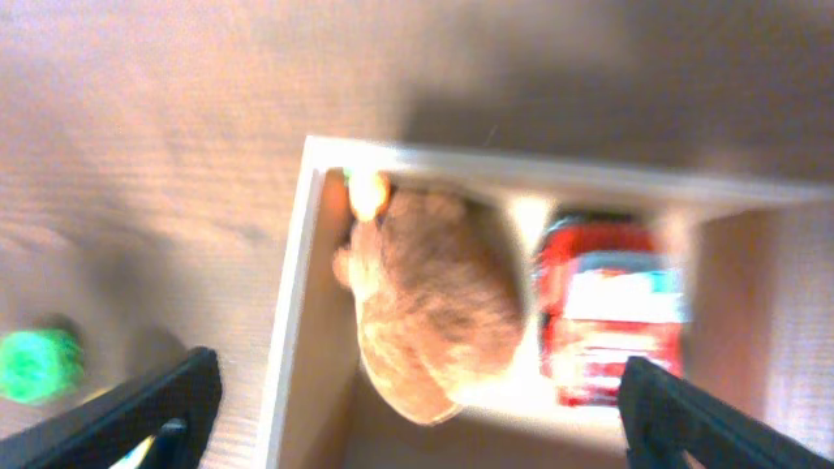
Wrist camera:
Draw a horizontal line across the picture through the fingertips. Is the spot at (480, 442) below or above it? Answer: In the picture, the spot at (480, 442) is below the fingertips.
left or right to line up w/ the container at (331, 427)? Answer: That's left.
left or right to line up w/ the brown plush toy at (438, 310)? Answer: That's right.
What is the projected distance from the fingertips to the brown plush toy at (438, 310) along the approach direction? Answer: About 76 mm along the axis.
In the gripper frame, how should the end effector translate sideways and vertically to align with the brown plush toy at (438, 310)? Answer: The gripper should go 10 mm right and 32 mm down.
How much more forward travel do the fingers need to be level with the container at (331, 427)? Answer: 100 mm forward.
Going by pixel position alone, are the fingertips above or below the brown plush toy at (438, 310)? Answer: The fingertips appear below the brown plush toy at (438, 310) in the picture.
